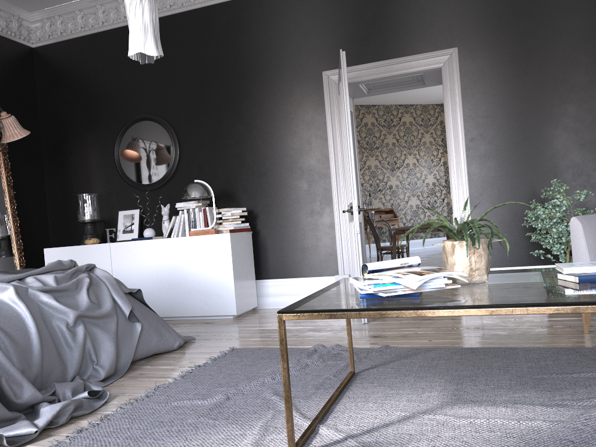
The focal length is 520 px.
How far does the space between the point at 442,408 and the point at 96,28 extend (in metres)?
6.16

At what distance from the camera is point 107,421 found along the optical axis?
99.3 inches

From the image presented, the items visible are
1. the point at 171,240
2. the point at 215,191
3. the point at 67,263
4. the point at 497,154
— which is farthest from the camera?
the point at 215,191

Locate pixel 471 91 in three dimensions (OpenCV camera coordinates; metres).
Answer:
(1.71, -1.40, 5.10)

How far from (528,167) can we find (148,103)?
4.34 meters

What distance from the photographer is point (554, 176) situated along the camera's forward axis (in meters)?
4.89

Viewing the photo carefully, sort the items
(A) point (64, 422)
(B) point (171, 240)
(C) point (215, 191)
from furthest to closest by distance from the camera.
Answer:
(C) point (215, 191), (B) point (171, 240), (A) point (64, 422)

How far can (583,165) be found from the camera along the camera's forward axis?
481 cm

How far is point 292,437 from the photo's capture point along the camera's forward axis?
1941 millimetres

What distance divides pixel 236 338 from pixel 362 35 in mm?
3373

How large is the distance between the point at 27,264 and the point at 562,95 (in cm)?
629

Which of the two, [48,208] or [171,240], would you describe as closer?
[171,240]

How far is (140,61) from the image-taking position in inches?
114

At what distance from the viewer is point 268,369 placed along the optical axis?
320cm

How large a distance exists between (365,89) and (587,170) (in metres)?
2.42

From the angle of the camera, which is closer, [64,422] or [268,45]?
[64,422]

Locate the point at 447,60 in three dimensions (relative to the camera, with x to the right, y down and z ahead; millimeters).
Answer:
(1496, -1733, 5151)

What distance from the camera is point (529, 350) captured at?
10.4 ft

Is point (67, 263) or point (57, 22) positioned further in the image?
point (57, 22)

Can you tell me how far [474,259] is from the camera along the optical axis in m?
2.22

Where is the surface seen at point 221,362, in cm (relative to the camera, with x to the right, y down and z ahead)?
(-52, 87, 350)

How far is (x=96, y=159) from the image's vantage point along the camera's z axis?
652cm

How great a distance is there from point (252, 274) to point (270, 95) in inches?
79.0
